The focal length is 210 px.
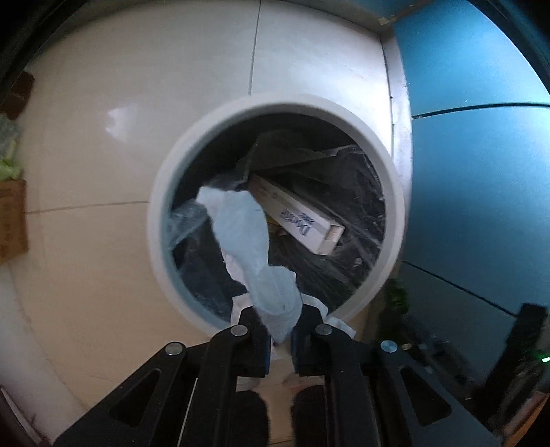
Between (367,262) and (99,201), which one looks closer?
(367,262)

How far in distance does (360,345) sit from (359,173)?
7.91 inches

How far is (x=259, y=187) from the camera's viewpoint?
1.123ft

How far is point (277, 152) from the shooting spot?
0.241 m

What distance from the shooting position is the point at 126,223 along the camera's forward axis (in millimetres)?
348

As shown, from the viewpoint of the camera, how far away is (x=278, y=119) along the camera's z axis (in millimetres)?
179

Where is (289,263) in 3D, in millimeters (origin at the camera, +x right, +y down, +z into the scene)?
(20, 46, 324)

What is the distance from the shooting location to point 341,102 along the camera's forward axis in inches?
16.31

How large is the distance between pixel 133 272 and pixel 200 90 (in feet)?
1.325

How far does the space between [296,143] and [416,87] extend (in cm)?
39.6

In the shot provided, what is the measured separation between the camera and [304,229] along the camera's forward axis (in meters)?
0.299

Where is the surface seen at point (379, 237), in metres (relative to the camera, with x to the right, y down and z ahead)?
(0.124, 0.004, 0.231)

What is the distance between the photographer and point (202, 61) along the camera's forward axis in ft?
1.028

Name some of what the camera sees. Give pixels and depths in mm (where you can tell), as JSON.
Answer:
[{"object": "white round bin", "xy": [388, 179], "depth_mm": 197}, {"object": "cardboard box", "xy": [12, 220]}, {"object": "crumpled pale blue tissue", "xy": [240, 234]}]

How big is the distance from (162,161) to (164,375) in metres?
0.396

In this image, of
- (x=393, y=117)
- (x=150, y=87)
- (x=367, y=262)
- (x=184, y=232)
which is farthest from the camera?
(x=393, y=117)

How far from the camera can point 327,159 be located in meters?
0.242

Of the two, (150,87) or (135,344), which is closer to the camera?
(150,87)
